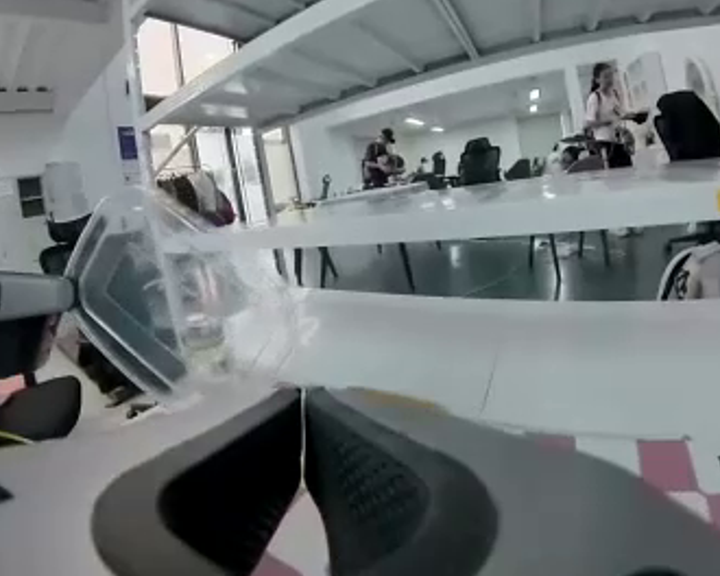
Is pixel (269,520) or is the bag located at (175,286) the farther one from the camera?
the bag located at (175,286)
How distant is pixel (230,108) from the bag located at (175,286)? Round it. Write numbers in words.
ninety-eight centimetres
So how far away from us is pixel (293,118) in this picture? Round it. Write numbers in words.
one hundred twenty-three centimetres
